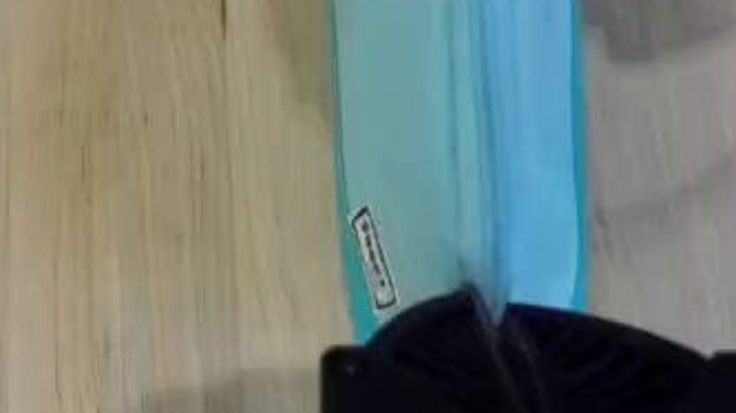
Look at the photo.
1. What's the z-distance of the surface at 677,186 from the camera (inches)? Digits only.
11.9
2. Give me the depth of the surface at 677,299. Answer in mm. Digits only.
289
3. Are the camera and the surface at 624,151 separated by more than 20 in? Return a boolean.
false
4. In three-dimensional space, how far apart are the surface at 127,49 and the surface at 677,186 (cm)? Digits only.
22.2
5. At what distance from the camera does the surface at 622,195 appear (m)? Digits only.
0.302
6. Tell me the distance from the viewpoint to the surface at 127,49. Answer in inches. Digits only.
13.2
